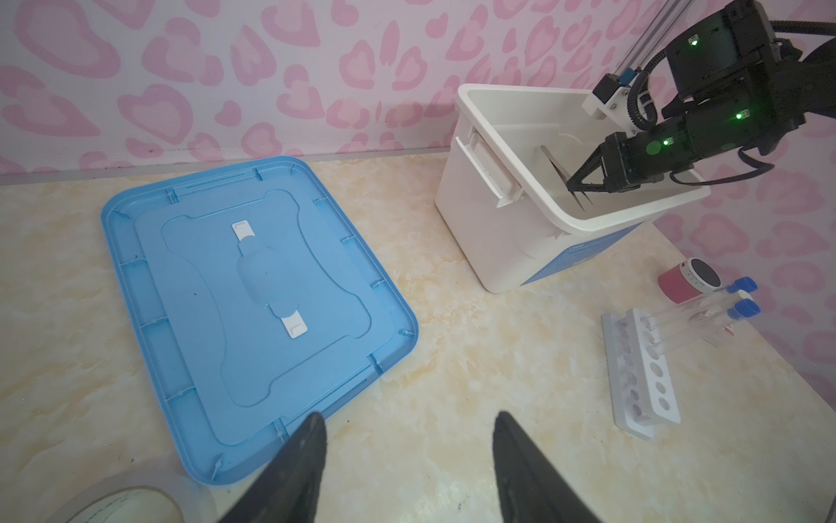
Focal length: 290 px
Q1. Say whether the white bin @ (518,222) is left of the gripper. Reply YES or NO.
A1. NO

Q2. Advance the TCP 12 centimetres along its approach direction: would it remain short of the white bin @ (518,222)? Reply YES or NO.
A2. YES

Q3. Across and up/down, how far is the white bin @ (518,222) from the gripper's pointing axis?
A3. 12.9 centimetres to the right / 2.3 centimetres down

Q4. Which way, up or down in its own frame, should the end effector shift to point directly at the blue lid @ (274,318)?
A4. down

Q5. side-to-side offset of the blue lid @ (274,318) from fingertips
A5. 14.3 centimetres to the left

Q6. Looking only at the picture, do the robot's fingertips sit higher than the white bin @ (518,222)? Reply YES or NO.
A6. NO

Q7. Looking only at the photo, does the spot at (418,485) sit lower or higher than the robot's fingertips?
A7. lower

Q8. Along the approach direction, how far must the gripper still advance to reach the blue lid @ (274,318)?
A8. roughly 20.2 centimetres

